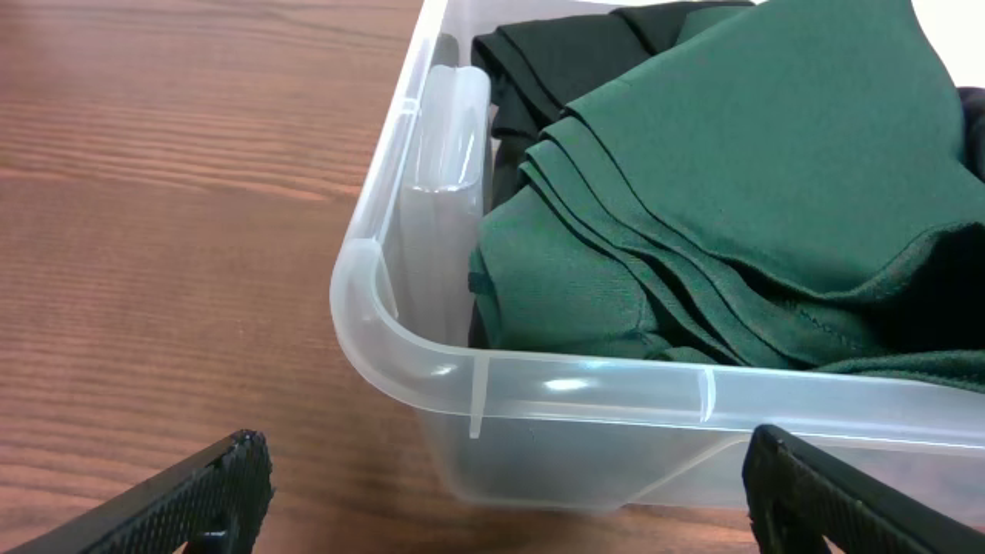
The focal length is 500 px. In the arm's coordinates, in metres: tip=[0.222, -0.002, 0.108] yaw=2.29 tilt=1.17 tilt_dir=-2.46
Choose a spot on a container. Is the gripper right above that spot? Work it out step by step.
Container: pixel (562, 410)
Spot straight below the gripper: below the picture
Gap right in the picture ≈ 0.014 m
Gap up in the picture ≈ 0.008 m
Picture right, in the arm's axes = (cos(yaw), sin(yaw)) = (cos(2.29), sin(2.29)) = (-0.659, 0.752)
Picture up, in the arm's axes = (-sin(yaw), cos(yaw)) = (-0.752, -0.659)
Move = gap right * picture right + gap up * picture up = 0.014 * (-0.659, 0.752) + 0.008 * (-0.752, -0.659) = (-0.015, 0.005) m
Goal = tip + move = (0.222, -0.002) + (-0.015, 0.005) = (0.207, 0.003) m
Distance to move = sqrt((-0.015)^2 + 0.005^2) = 0.016 m
Lined up (within 0.02 m)? 0.016 < 0.02, so yes
